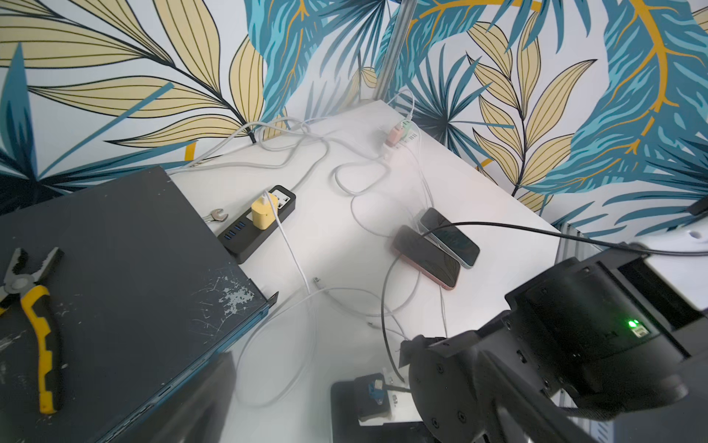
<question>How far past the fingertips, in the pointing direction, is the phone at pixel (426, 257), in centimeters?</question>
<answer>Roughly 36.4 cm</answer>
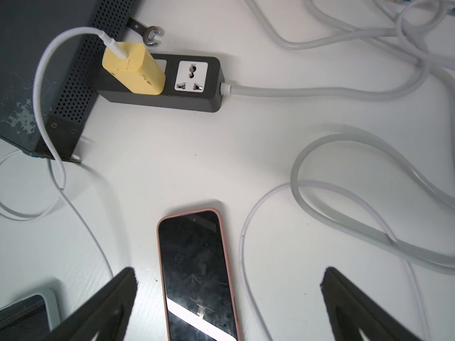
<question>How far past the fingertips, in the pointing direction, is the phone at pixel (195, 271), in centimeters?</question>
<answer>Roughly 7.3 cm</answer>
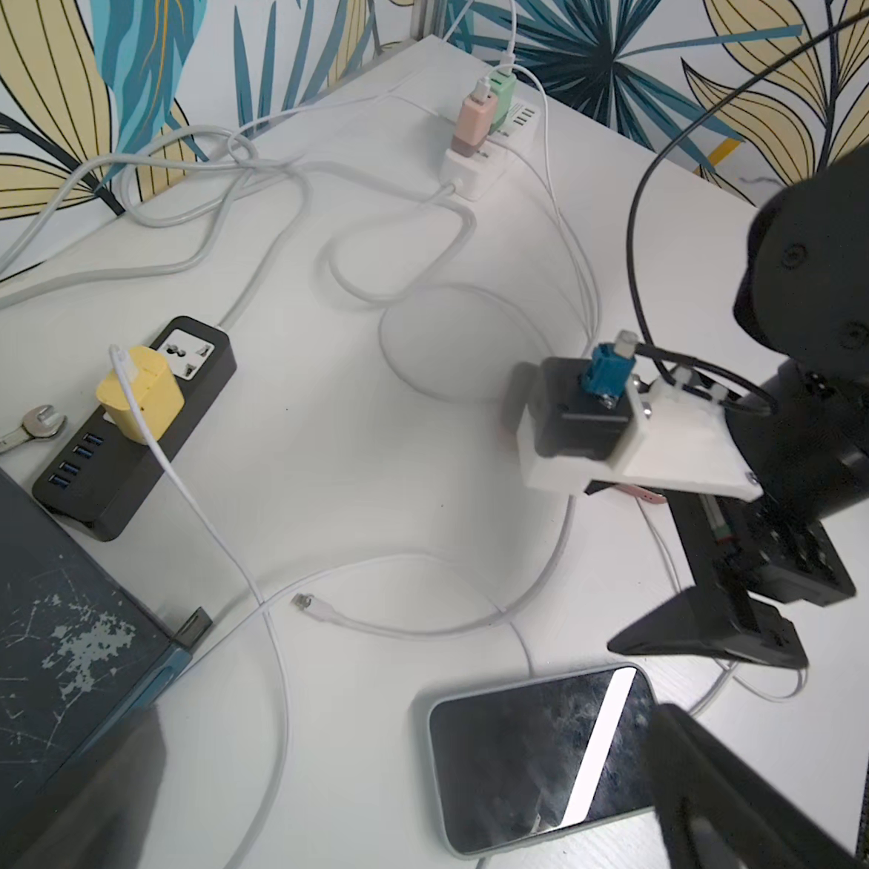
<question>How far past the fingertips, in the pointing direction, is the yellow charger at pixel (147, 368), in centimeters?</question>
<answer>Roughly 23.1 cm</answer>
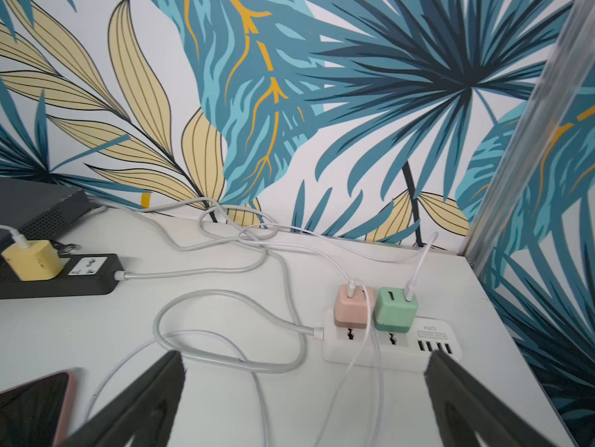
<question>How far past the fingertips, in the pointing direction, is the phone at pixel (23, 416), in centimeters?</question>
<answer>Roughly 6.9 cm</answer>
